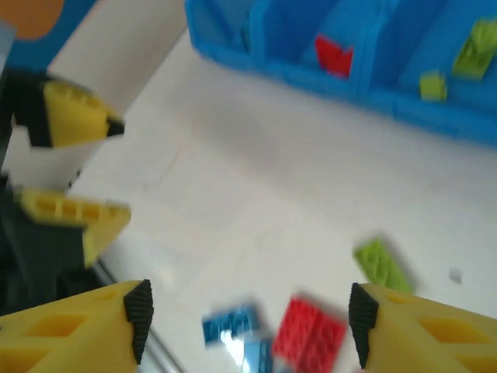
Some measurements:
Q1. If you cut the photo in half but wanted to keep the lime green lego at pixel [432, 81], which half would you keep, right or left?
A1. Right

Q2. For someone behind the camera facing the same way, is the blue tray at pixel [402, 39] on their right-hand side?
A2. Yes

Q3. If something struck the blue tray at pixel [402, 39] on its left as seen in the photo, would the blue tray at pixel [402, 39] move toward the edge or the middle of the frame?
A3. The edge

